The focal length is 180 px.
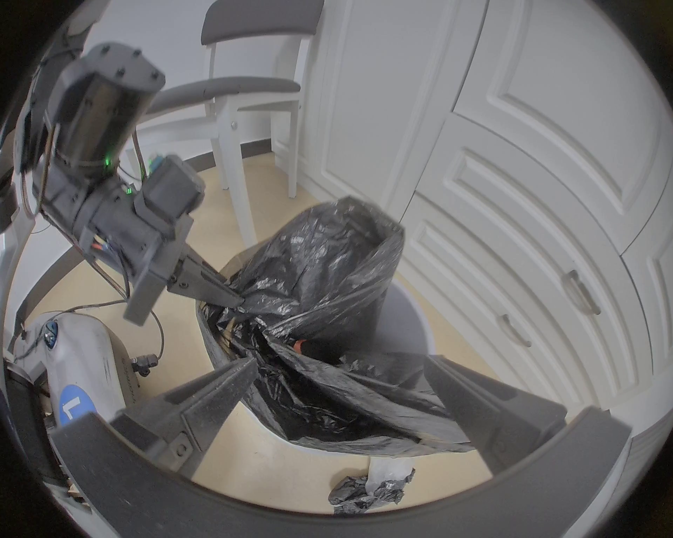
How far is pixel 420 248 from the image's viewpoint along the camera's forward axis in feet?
1.473

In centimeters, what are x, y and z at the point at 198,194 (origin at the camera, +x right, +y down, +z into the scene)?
(-8.3, -4.5, 8.7)

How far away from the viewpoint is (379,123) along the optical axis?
1.171 feet

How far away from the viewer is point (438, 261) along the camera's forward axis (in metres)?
0.419

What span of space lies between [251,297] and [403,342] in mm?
206

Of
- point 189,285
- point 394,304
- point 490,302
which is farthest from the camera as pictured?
point 490,302

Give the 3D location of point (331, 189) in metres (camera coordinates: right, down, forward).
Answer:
(-0.019, -0.287, 0.619)

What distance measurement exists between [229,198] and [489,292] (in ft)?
3.107

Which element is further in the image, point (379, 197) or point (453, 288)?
point (379, 197)

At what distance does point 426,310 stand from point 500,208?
0.342 metres

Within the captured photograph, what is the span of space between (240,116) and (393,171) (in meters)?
0.942

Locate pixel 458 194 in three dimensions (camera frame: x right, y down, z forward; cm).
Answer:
(24.1, -14.9, 30.2)

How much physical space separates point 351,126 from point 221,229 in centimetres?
53.0

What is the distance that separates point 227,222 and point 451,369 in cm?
71.8

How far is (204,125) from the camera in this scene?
0.670ft

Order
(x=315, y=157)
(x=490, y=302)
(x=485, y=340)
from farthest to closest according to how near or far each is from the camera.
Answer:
1. (x=315, y=157)
2. (x=485, y=340)
3. (x=490, y=302)

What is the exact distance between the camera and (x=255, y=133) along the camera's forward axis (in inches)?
33.05

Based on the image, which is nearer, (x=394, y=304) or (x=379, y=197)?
(x=394, y=304)

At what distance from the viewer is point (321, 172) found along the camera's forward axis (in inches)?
24.05

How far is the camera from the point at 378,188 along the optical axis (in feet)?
1.519

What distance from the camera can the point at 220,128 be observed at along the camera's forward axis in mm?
211

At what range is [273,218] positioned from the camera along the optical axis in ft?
2.067
